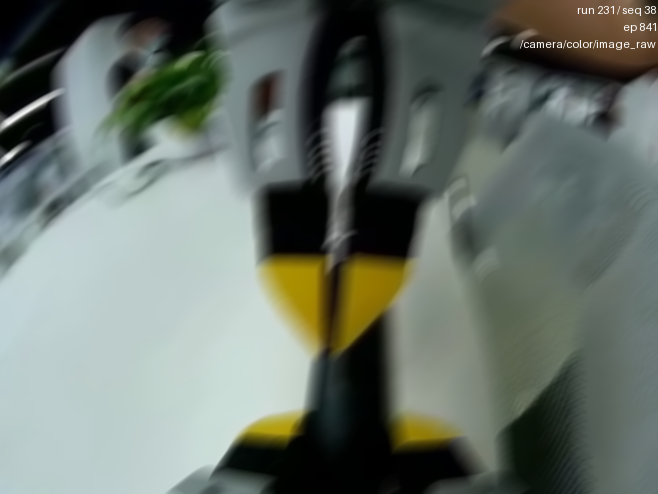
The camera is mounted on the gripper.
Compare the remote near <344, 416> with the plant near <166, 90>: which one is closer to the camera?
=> The remote, it seems.
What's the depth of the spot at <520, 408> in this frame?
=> The camera is 120 millimeters from the spot at <520, 408>.
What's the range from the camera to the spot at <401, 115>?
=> Around 68 millimeters.
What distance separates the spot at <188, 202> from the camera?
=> I'd say 367 millimeters.
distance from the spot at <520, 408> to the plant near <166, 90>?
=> Looks like 749 millimeters.
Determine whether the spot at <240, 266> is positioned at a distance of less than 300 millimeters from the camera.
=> Yes
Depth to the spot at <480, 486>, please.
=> 39 millimeters or so.
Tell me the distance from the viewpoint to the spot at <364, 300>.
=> Approximately 92 millimeters.
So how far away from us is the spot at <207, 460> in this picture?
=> Somewhere near 98 millimeters.
